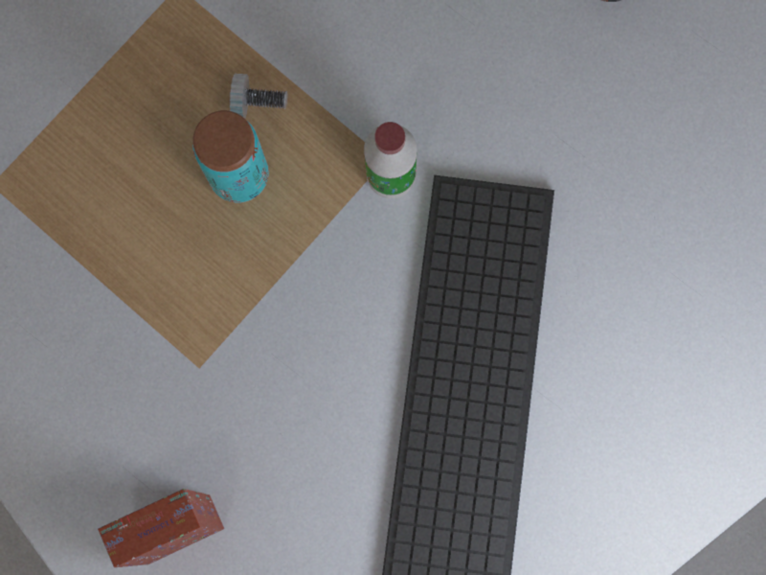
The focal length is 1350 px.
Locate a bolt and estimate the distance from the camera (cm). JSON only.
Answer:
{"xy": [253, 96], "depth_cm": 144.7}

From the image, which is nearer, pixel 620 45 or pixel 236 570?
pixel 236 570

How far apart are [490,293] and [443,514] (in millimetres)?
234

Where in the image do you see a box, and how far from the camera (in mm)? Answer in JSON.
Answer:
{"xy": [161, 528], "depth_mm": 1227}

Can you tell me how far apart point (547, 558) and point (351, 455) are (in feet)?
0.742

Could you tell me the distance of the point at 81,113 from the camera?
1.480m

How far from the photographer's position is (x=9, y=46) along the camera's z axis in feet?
4.907

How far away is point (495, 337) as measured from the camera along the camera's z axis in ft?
4.628

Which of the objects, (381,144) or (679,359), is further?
(679,359)

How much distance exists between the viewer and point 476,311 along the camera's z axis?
1.416m

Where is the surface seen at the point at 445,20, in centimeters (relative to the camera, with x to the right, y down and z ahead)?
(6.9, -29.4, 149.4)

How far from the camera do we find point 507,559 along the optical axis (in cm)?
137.2

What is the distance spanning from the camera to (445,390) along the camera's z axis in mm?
1401

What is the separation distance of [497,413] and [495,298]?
0.120 metres

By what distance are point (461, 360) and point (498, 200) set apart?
0.578 ft

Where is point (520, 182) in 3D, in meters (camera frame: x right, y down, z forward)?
(0.148, -0.113, 1.458)

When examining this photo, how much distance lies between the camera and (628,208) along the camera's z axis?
4.762 feet

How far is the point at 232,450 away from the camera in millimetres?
1410
